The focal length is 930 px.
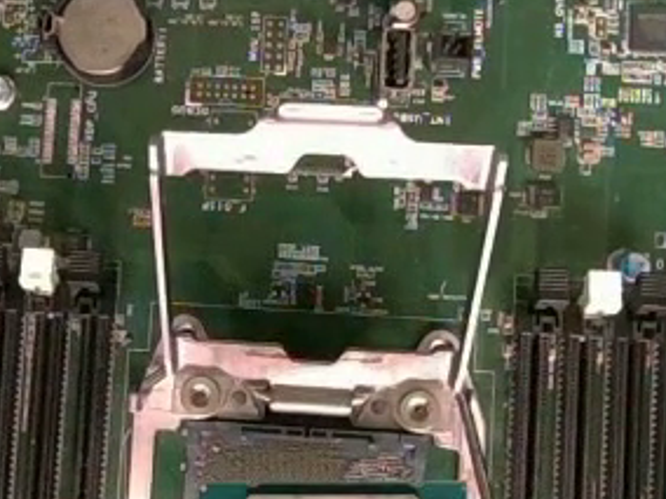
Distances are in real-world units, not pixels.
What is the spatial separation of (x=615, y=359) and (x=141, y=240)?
0.106 m

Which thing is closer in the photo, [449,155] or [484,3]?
[449,155]

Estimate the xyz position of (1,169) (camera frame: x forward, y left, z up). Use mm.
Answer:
(205, 75, 18)

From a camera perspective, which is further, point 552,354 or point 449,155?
point 552,354

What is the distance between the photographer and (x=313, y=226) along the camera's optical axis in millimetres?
206

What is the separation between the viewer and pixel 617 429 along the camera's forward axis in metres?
0.201

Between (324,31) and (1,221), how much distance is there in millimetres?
85

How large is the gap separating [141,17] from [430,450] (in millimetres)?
113

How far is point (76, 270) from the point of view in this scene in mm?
192

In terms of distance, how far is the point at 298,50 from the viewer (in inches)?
8.22

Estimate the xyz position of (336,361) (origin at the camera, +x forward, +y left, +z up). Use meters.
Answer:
(0.194, 0.000, -0.023)

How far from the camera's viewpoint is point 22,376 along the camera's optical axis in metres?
0.199

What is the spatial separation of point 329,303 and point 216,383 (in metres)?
0.030

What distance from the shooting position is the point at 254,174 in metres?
0.206

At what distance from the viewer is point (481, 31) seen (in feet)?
0.690

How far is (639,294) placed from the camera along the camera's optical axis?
192 mm

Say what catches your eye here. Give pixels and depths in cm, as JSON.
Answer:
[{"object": "cpu cover", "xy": [313, 144], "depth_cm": 15.7}]
